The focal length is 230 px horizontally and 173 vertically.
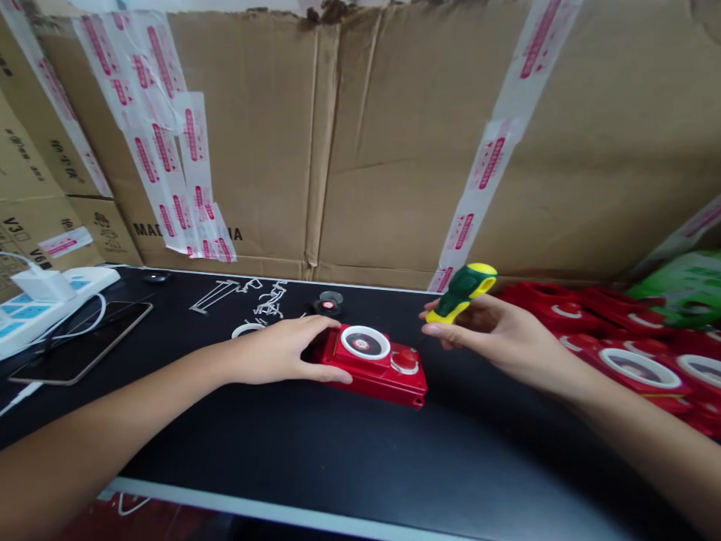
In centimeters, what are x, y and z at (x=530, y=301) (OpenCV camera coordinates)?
(28.2, 7.2, 50.9)

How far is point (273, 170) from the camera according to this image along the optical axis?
349 mm

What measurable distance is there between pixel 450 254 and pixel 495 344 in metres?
0.275

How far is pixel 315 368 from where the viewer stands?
9.31 inches

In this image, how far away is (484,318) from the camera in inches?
11.51

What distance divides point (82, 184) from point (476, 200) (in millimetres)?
662

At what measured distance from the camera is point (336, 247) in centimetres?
46.2

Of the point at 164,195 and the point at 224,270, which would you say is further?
the point at 224,270

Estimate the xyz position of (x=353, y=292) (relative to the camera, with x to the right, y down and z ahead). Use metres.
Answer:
(-0.017, 0.056, 0.465)

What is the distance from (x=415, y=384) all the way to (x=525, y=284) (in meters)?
0.358

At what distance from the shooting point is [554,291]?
514 millimetres

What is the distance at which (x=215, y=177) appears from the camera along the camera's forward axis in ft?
1.110

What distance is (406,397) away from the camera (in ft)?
0.905

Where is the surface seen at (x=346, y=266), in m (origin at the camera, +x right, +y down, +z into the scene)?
(-0.033, -0.010, 0.496)

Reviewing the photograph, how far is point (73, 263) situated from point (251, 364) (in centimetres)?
50.8

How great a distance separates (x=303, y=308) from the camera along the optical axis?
0.394m

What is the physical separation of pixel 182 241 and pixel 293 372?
1.313ft

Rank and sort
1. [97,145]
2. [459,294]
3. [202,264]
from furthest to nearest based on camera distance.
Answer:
[202,264] → [97,145] → [459,294]

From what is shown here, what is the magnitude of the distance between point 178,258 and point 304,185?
33.4cm

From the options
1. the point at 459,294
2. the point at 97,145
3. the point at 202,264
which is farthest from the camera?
the point at 202,264

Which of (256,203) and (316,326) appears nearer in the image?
(316,326)

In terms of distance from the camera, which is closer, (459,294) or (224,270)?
(459,294)

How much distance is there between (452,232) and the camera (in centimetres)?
46.7
